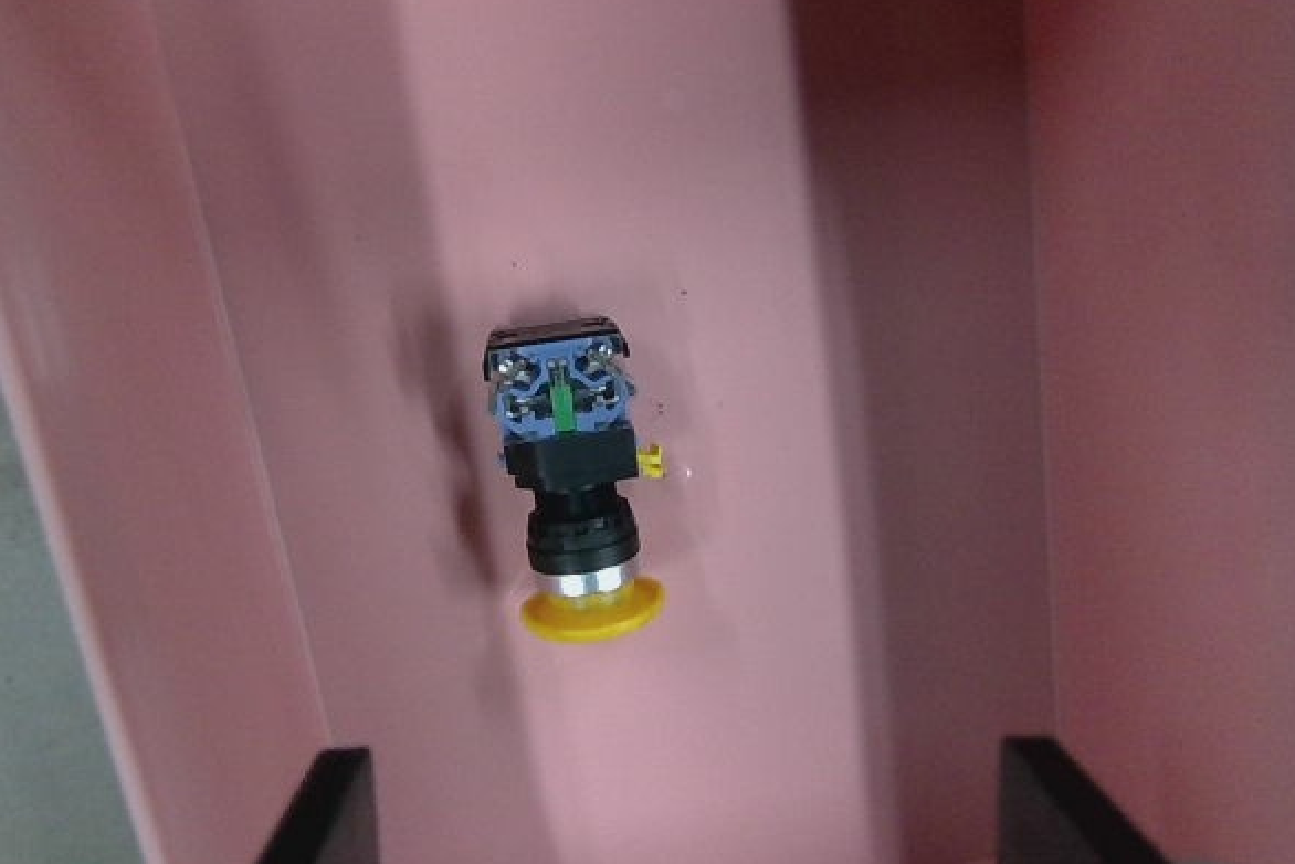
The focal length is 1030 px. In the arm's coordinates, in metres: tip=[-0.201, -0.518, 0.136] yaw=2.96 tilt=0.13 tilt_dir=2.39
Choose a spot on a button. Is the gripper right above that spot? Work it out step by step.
Button: pixel (571, 485)
Where the gripper would land: (610, 561)
Offset right in the image ≈ -0.010 m
Offset up in the image ≈ 0.020 m
Image right, in the arm's axes = (cos(yaw), sin(yaw)) = (cos(2.96), sin(2.96)) = (-0.984, 0.181)
Image up, in the arm's axes = (-sin(yaw), cos(yaw)) = (-0.181, -0.984)
Move = offset right × image right + offset up × image up = -0.010 × (-0.984, 0.181) + 0.020 × (-0.181, -0.984) = (0.006, -0.021) m
Target = tip + move = (-0.201, -0.518) + (0.006, -0.021) = (-0.195, -0.539) m
Distance to move = √(0.006² + (-0.021)²) = 0.022 m
Lined up (within 0.02 m)? 0.022 ≥ 0.02, so no
